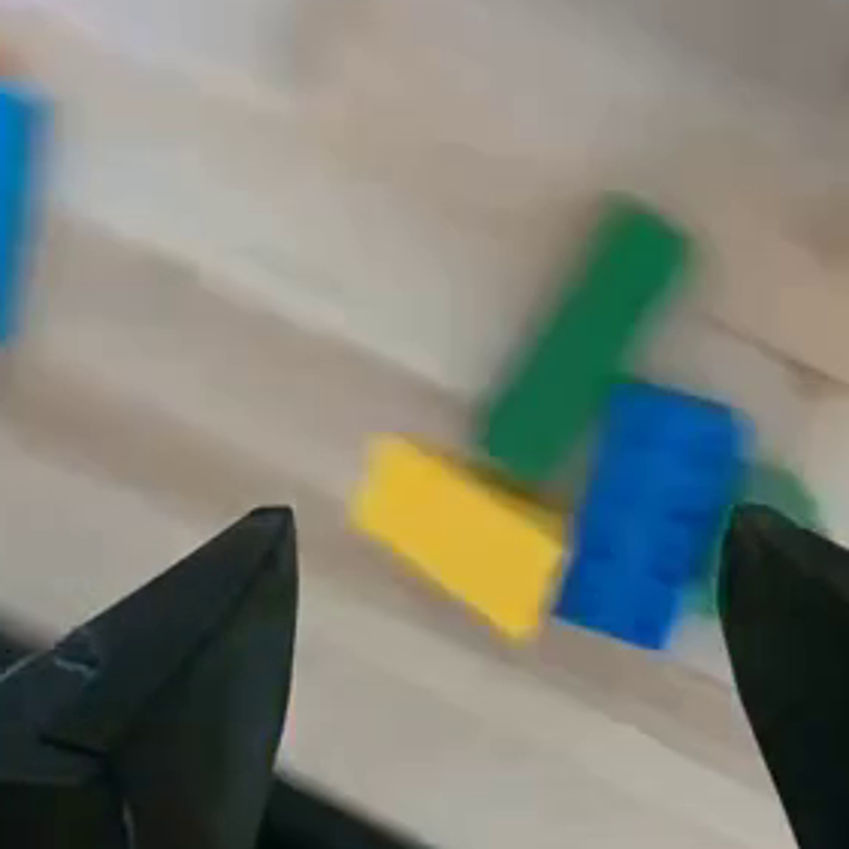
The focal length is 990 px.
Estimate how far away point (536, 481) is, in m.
0.26
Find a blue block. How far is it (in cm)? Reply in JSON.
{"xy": [666, 475], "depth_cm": 24.2}
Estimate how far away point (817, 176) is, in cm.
23.3
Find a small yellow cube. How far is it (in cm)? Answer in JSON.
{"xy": [472, 533], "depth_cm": 25.7}
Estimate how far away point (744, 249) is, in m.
0.24
